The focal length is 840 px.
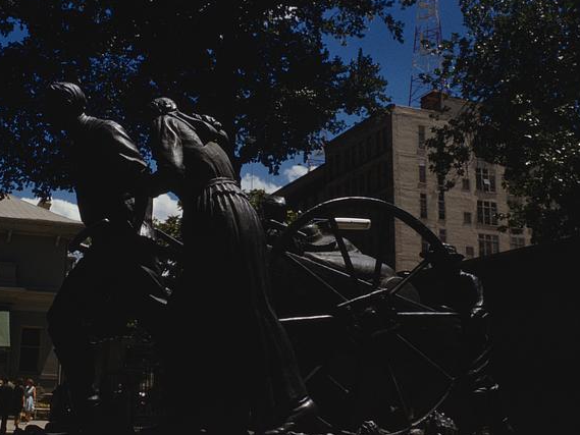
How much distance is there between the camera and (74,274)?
6.33 m

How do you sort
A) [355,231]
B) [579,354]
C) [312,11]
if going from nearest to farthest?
[355,231] → [579,354] → [312,11]

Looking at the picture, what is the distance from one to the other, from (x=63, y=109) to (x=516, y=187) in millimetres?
17082

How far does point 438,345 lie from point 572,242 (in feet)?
10.5

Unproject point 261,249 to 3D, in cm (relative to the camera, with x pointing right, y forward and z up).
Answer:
(-20, 594, -22)

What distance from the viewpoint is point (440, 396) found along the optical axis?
24.9 feet

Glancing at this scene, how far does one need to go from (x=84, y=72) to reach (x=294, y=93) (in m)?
4.84

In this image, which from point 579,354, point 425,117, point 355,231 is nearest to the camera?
point 355,231

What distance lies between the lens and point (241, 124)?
64.6 ft

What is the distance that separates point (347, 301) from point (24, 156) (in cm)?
1384

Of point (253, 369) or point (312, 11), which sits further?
point (312, 11)

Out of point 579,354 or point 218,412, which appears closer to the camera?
point 218,412

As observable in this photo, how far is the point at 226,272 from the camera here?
577cm

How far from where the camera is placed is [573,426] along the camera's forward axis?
32.9ft

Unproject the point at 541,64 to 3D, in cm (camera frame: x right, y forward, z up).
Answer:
(660, 2232, 402)

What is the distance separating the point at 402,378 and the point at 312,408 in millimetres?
2678

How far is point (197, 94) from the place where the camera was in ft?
62.2

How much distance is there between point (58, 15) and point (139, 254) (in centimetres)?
1320

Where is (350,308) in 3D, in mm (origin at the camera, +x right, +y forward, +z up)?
(490, 6883, -742)

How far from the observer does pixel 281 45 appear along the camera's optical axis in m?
20.0

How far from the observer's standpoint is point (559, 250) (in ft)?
33.5

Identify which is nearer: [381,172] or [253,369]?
[253,369]

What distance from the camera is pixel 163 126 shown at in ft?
20.0
